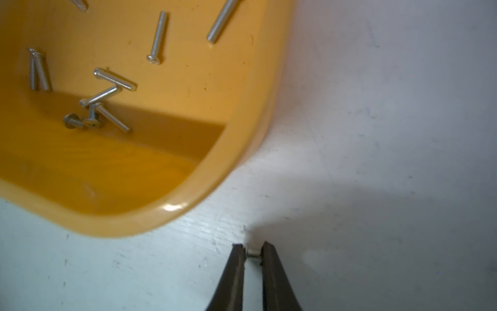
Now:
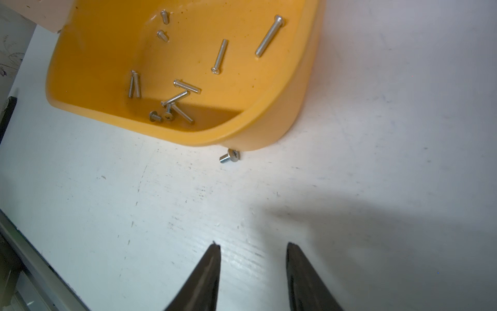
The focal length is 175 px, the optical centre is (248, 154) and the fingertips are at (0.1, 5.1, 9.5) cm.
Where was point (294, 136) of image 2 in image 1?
[262, 156]
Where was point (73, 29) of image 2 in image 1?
out of view
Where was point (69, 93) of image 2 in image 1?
out of view
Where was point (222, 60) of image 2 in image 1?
[162, 43]
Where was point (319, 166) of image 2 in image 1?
[291, 195]
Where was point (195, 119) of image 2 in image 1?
[133, 126]
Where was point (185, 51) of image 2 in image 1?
[108, 24]
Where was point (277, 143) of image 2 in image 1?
[242, 165]
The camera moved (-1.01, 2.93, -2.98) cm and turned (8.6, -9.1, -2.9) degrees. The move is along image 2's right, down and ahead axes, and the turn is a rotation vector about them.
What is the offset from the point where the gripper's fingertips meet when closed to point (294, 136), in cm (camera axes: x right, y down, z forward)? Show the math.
Same point in image 1: (262, 156)
Lens distortion: small
With the camera's turn undone = (262, 156) rotated by (-8.6, 9.1, 2.9) degrees = (290, 184)
Disparity in y = 184 - 136 = 48 px
Pixels from centre = 184 - 154 = 30 px
Depth = (focal length * move down - pixels from centre * move ahead) / disparity = (175 * 2.93 - 30 * (-2.98)) / 48 = (512.75 - (-89.4)) / 48 = 602.15 / 48 = 12.5 cm
Right of the camera = (x - centre x) * depth / focal length = (294 - 248) * 12.5 / 175 = 3.3 cm
Down from the camera = (y - centre y) * depth / focal length = (136 - 154) * 12.5 / 175 = -1.3 cm
From the fingertips = (right, down, depth) - fingertips = (3.3, -1.3, 12.5) - (0.1, 5.1, 9.5) = (3.2, -6.4, 3.0) cm
Would the fingertips close on that exact spot? no
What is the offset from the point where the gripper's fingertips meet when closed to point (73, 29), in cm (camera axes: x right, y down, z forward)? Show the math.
Same point in image 1: out of view, so can't triangulate
Estimated depth ≈ 18.1 cm
Right of the camera ≈ -18.3 cm
Down from the camera ≈ -12.1 cm
From the fingertips = (right, down, depth) - fingertips = (-18.3, -12.1, 18.1) - (0.1, 5.1, 9.5) = (-18.4, -17.2, 8.6) cm
Would the fingertips close on that exact spot? no
